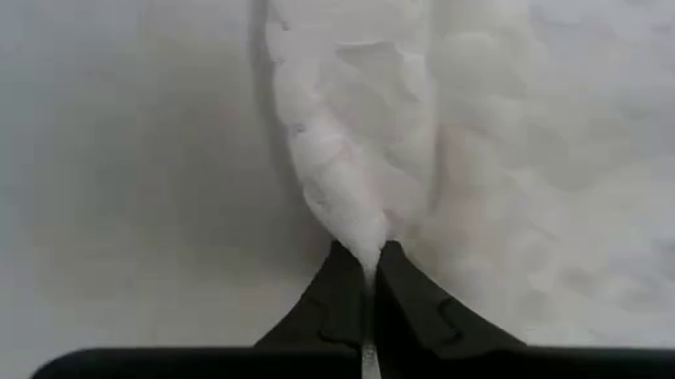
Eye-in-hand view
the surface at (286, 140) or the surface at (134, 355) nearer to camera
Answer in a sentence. For the surface at (286, 140) versus the surface at (134, 355), closer to the camera is the surface at (134, 355).
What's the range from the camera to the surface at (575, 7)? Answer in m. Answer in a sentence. Looking through the camera, the surface at (575, 7) is about 0.110 m away.
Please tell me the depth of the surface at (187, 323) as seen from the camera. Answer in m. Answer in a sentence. Seen from the camera, the surface at (187, 323) lies at a depth of 0.114 m.
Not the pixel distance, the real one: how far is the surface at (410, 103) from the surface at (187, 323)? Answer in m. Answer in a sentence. The distance separating the surface at (410, 103) and the surface at (187, 323) is roughly 0.085 m.
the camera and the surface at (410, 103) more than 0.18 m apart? No
